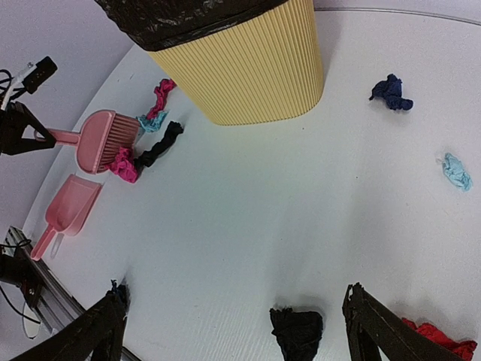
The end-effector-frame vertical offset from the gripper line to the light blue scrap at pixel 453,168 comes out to 0.4 cm up.
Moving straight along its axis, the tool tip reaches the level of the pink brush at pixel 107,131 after 32.7 cm.
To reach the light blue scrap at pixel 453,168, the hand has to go right.
